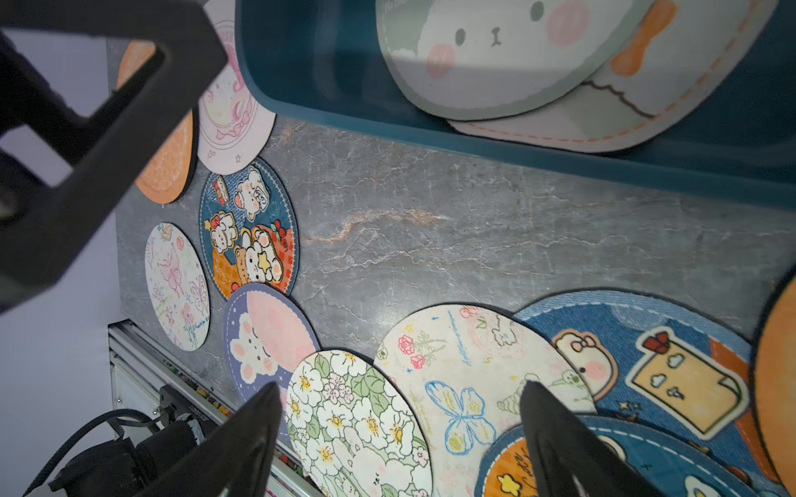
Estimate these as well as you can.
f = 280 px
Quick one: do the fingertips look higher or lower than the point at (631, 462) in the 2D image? The fingertips are higher in the 2D image.
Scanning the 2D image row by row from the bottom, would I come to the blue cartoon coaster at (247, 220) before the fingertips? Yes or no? No.
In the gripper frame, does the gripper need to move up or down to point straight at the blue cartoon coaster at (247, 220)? It's down in the gripper's frame.
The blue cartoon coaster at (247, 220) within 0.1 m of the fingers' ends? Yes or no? no
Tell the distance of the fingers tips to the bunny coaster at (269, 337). Around 279 mm, I'd say.
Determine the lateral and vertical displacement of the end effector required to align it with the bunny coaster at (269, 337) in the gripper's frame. Move the gripper 152 mm left and 148 mm down.
